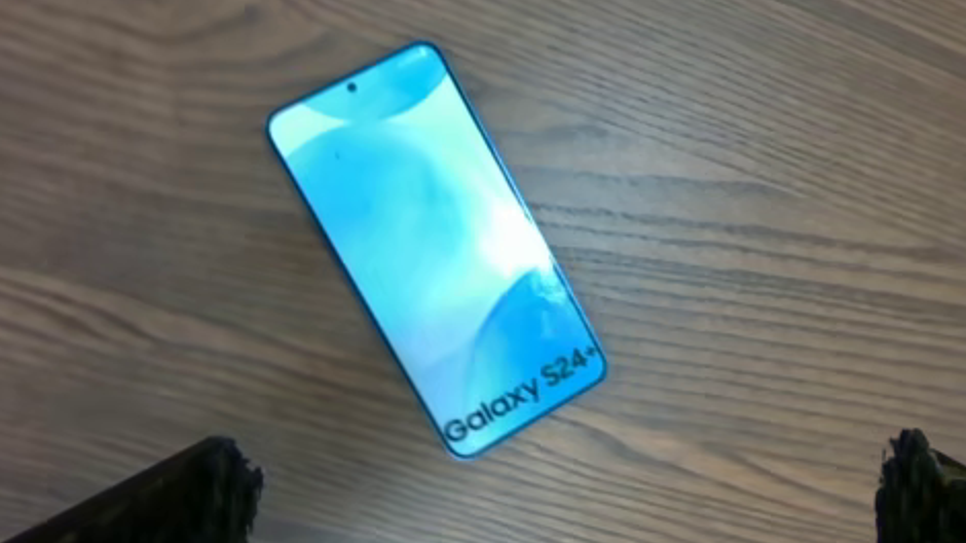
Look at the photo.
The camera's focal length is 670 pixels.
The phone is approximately 7.6cm in width.
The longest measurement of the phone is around 15.9cm.
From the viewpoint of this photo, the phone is 26.7cm away.
